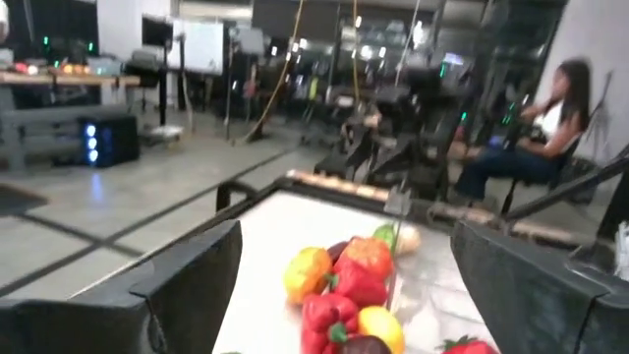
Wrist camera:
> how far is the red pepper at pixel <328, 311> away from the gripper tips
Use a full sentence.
Distance from the claw tips to the red pepper at pixel <328, 311> is estimated at 26.6 cm.
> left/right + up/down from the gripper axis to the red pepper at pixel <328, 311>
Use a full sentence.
In the end effector's frame, pointing the fingers straight at the red pepper at pixel <328, 311> calls for a shift of 0.1 cm right and 19.6 cm down.
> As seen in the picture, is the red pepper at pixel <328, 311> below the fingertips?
Yes.
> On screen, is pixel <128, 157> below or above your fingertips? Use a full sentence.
Pixel <128, 157> appears above the fingertips in the picture.
